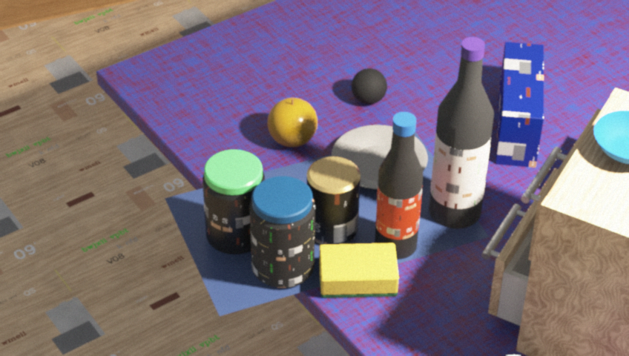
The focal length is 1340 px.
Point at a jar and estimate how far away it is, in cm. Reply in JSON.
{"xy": [230, 199], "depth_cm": 179.5}
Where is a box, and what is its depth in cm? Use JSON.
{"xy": [520, 104], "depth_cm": 196.9}
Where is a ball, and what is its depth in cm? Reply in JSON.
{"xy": [369, 86], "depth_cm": 207.9}
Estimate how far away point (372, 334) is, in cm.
177.0
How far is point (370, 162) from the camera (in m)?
2.013
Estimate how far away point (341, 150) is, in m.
2.017
